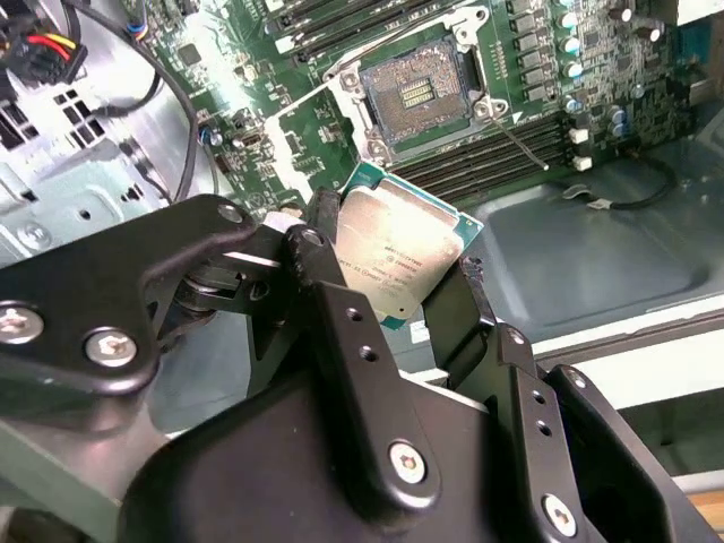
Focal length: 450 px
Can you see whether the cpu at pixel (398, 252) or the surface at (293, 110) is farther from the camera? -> The surface at (293, 110)
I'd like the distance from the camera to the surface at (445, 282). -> 151 mm
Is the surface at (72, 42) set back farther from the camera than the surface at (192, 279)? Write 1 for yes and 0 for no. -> 1
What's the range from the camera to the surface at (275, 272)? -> 108 mm
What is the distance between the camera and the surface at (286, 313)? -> 110 mm
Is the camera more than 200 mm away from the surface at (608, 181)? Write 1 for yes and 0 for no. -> 1
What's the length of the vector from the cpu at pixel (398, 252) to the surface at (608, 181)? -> 216 mm
